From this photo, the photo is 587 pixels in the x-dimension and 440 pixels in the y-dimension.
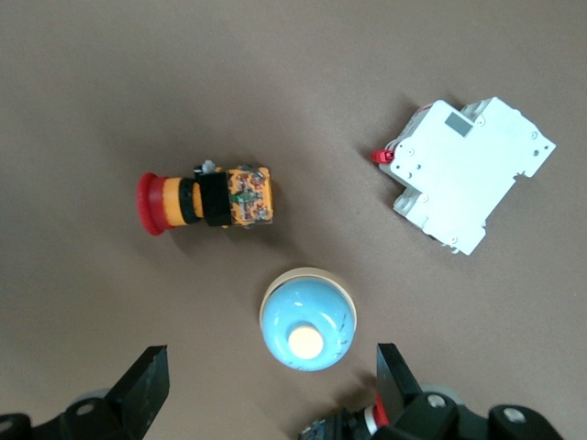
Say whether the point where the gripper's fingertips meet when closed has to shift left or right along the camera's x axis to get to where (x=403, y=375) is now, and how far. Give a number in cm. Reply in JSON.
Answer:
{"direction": "right", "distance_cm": 4.7}

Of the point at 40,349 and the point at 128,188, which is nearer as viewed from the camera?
the point at 128,188

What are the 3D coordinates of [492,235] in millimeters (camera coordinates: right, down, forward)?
(128, 9, 228)

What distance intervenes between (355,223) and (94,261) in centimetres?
18.2

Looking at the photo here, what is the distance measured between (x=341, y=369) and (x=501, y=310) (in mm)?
116

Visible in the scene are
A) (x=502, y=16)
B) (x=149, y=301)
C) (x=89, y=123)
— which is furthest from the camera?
(x=149, y=301)

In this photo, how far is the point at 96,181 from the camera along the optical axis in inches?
9.26

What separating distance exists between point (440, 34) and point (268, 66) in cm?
10.4

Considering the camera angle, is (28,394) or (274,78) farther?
(28,394)

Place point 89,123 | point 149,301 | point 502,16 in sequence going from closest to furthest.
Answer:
point 502,16 < point 89,123 < point 149,301

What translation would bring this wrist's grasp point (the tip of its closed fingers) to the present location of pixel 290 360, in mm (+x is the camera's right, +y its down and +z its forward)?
(8, 24, 49)

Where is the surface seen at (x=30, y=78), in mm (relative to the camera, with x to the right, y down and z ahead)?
(-170, -92, 225)

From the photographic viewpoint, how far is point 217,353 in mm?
254

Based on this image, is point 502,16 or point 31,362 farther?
point 31,362

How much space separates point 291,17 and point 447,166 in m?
0.127

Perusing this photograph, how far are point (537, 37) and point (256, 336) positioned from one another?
25.8cm

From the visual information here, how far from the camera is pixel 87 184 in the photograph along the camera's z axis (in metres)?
0.236

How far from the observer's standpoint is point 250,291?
244mm

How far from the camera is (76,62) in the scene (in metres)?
0.222

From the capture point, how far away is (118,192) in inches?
9.29

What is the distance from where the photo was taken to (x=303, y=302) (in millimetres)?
210

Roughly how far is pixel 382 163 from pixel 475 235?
0.065 meters

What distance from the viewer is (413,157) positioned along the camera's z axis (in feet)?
0.619

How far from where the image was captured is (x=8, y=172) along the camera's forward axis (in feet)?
0.779

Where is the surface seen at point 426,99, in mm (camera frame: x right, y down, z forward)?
(79, -74, 215)

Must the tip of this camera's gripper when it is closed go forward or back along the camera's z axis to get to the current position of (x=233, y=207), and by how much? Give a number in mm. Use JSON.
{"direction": "forward", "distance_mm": 42}

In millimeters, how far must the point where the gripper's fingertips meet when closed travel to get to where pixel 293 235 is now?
88
